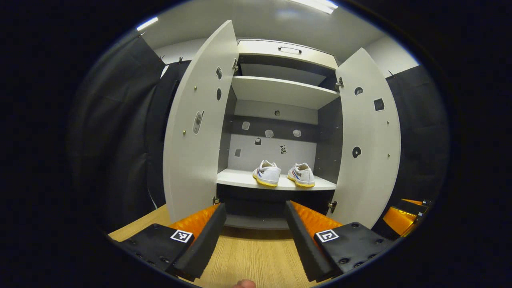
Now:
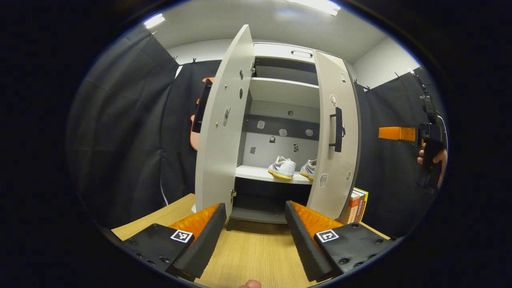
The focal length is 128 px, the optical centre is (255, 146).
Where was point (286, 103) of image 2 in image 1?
[273, 102]
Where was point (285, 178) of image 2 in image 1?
[268, 185]
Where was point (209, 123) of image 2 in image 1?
[173, 132]
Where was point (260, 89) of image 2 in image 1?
[244, 87]
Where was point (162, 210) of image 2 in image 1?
[149, 215]
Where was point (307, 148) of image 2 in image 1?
[295, 149]
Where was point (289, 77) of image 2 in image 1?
[276, 74]
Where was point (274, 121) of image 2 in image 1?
[260, 122]
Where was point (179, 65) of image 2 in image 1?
[165, 64]
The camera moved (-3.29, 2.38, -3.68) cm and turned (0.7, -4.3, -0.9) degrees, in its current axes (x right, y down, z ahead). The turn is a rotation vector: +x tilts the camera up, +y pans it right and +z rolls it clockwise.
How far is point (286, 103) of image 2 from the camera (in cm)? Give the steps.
Match in image 1: (273, 102)
Lens distortion: too large to triangulate
Depth: about 75.1 cm
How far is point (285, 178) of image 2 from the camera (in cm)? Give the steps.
Match in image 1: (268, 185)
Lens distortion: too large to triangulate
Depth: about 42.6 cm
